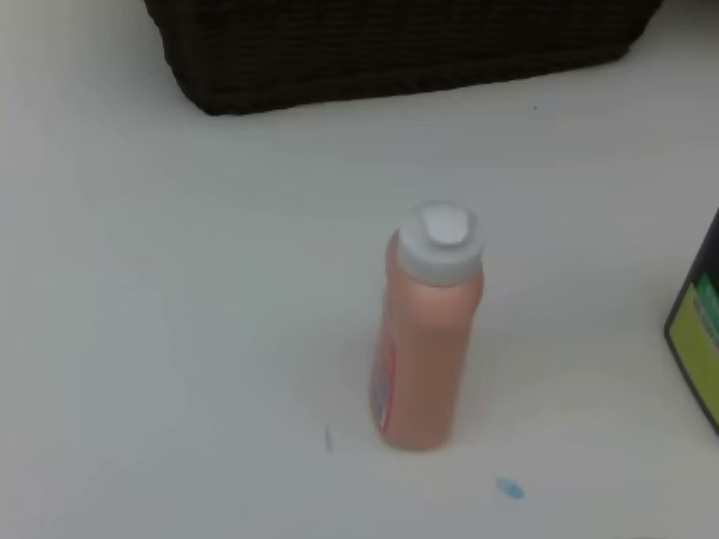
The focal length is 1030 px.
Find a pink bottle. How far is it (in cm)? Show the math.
Pixel: (428, 332)
Opposite edges: (380, 320), (470, 331)
Apparent size = sqrt((470 - 380)^2 + (331 - 320)^2) = 91 px
Actual size ≈ 3.2 cm
Distance from the camera = focal length * actual size / apparent size = 1030 * 3.2 / 91 = 36.2 cm
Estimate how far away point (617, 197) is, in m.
0.512
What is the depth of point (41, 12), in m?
0.631
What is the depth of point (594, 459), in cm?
41.6
